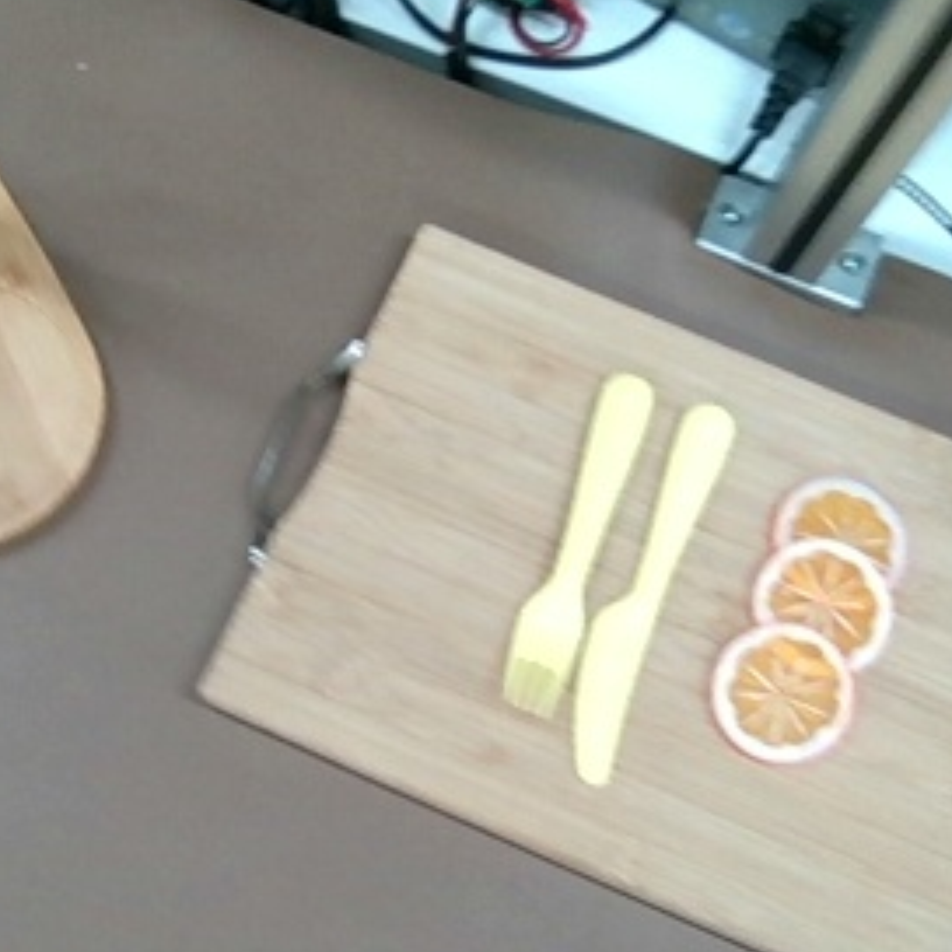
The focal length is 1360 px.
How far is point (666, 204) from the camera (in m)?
0.635
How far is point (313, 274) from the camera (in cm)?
62.4
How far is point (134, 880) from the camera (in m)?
0.554
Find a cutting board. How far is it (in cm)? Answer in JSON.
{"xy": [855, 862], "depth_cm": 54.5}
